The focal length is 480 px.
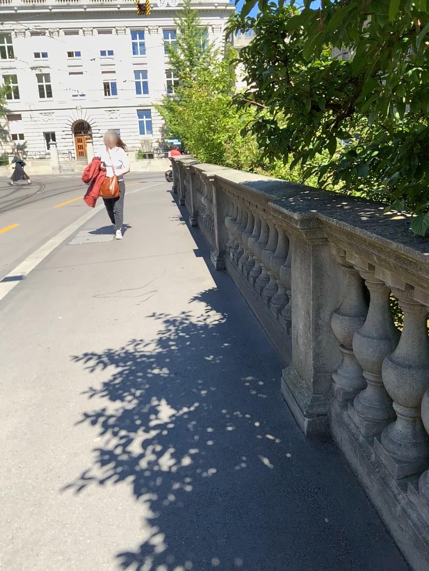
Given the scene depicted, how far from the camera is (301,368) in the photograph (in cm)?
228

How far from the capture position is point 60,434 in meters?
2.38

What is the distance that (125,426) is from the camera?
2420mm

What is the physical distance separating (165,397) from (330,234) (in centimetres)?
138

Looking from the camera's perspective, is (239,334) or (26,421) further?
(239,334)

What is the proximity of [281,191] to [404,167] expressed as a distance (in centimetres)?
79

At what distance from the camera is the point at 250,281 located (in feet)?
12.9

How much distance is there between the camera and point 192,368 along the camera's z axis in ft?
9.82

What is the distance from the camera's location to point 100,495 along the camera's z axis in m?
1.95

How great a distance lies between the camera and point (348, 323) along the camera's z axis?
2059 millimetres

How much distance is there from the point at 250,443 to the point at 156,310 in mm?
2093

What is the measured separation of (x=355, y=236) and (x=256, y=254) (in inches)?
83.0

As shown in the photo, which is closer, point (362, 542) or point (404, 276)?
point (404, 276)

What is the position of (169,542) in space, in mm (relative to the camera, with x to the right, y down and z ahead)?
(-162, 918, 1687)

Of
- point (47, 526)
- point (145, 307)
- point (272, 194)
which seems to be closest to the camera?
point (47, 526)

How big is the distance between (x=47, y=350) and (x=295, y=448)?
2.03 m

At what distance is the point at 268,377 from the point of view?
2.83 metres

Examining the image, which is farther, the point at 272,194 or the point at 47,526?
the point at 272,194

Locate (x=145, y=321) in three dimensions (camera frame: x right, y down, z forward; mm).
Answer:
(-572, 305, 3875)

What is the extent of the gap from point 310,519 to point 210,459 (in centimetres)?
54

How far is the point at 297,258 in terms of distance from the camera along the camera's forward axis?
221cm

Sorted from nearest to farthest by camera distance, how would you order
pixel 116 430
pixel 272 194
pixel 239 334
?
pixel 116 430 < pixel 272 194 < pixel 239 334

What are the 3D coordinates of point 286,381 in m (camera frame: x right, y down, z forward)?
(0.36, 0.50, 2.45)
